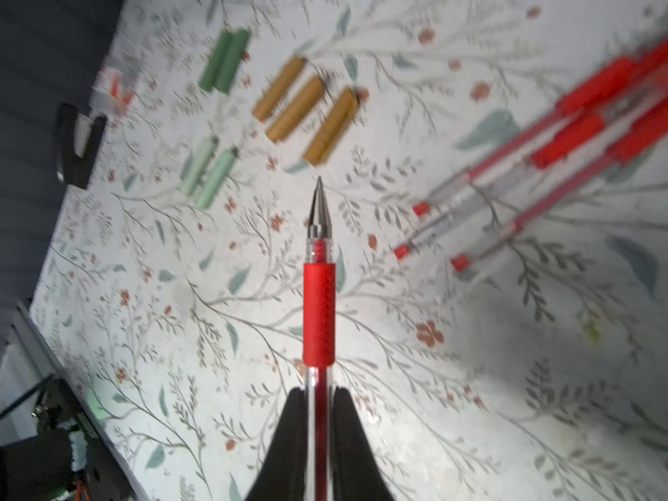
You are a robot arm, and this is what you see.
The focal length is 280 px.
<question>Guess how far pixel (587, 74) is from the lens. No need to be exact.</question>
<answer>148 mm.</answer>
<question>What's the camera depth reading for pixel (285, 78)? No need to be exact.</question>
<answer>229 mm.</answer>
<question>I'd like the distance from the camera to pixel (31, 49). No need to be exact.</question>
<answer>365 mm.</answer>
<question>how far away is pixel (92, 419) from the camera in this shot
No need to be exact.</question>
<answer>305 mm.</answer>
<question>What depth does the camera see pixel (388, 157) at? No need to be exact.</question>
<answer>190 mm.</answer>
